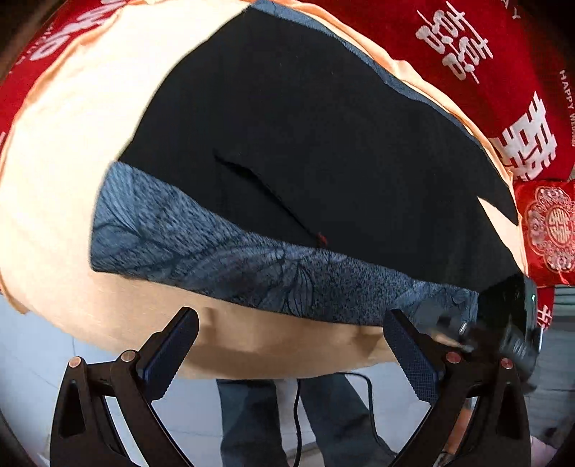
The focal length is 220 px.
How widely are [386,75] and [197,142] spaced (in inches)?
12.77

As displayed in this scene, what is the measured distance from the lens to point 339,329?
18.4 centimetres

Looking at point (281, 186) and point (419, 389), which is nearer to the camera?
point (419, 389)

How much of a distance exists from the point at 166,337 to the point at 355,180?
0.525 feet

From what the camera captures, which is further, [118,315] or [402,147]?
[402,147]

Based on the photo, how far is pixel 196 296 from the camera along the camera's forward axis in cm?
13.9

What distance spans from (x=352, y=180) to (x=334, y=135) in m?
0.039

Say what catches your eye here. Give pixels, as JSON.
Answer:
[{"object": "cable", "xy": [371, 403]}]

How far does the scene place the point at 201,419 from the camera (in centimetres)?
56.0

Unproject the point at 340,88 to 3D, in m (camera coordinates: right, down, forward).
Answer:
(0.050, -0.156, 0.179)

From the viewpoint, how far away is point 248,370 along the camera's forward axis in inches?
6.09

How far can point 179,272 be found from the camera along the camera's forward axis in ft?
0.429

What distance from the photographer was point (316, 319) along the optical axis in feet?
0.569

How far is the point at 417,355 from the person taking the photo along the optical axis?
0.225 ft

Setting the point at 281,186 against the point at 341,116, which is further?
the point at 341,116

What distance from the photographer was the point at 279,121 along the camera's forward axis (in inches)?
5.58

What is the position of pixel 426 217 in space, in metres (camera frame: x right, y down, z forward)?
(0.142, -0.028, 0.200)

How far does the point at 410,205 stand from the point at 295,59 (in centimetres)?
18.5
